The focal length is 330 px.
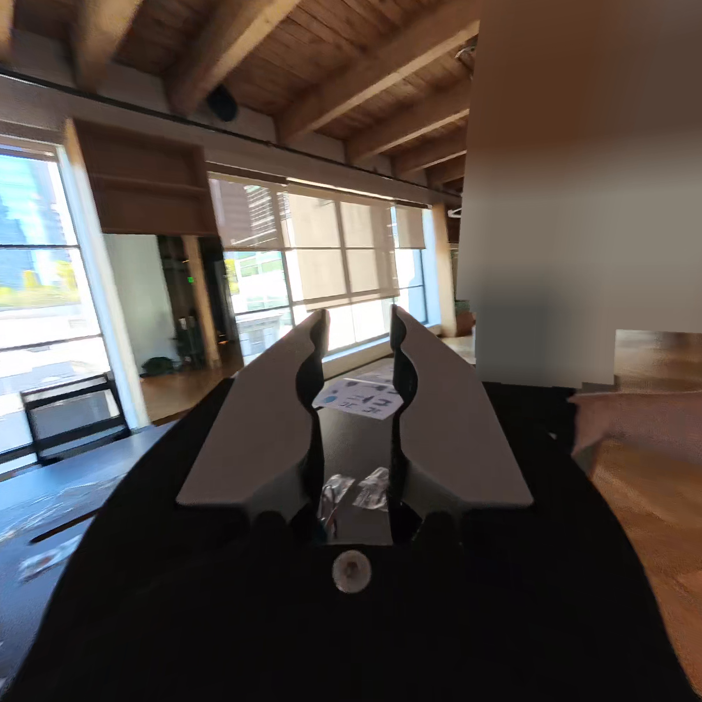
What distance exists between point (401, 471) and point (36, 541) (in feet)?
2.212

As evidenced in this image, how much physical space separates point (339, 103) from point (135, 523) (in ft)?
13.441

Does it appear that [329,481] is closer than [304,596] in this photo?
No

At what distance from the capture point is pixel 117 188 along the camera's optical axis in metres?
2.802

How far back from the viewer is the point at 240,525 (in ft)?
0.213

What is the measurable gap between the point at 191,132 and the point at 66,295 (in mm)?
1907

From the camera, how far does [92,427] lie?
213.5 centimetres

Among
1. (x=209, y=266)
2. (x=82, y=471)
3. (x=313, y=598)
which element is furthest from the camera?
(x=209, y=266)

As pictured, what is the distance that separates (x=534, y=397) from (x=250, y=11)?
10.135 ft

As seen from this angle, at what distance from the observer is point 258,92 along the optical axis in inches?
134.37

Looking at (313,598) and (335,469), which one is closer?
(313,598)

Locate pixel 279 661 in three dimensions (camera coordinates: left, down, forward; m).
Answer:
(0.009, 0.039, 0.043)

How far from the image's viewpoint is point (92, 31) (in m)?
2.176

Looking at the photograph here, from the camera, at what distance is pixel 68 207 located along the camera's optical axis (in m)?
2.876

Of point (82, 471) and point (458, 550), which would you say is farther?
point (82, 471)

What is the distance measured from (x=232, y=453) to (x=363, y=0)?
3.548 m

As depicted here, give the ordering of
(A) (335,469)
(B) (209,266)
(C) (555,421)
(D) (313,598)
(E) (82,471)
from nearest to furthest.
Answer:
(D) (313,598)
(C) (555,421)
(A) (335,469)
(E) (82,471)
(B) (209,266)

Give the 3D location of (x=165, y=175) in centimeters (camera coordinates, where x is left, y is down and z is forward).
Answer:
(170.5, -161.9, 307.2)

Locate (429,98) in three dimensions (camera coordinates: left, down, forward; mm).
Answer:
(-956, -3028, 3846)

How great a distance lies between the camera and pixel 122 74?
9.348ft

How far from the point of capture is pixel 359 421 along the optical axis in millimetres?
761

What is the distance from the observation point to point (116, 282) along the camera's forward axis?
8.745 ft

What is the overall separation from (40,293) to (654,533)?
447.5 centimetres
